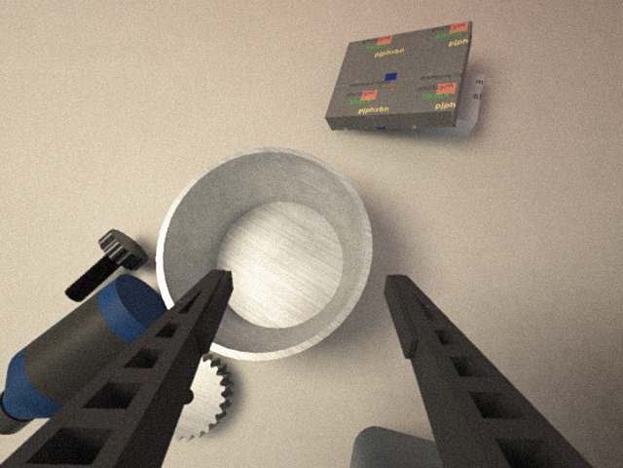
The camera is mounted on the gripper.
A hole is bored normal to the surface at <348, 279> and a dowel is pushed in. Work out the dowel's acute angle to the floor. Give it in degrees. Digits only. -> 18
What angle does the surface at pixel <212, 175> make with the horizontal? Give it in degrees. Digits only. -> 86
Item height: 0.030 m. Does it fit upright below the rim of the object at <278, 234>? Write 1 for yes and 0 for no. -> 1
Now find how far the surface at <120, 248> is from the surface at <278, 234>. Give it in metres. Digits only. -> 0.127
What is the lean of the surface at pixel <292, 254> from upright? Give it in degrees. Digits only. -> 90
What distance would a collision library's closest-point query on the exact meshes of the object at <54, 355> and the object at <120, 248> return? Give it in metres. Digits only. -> 0.010
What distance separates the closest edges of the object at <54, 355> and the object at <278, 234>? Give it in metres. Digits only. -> 0.027
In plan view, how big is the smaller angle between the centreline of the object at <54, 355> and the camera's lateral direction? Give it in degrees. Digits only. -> 39
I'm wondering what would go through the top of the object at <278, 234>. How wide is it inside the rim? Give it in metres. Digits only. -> 0.137
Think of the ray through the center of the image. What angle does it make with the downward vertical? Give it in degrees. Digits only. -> 17
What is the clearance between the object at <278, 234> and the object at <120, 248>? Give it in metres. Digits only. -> 0.046
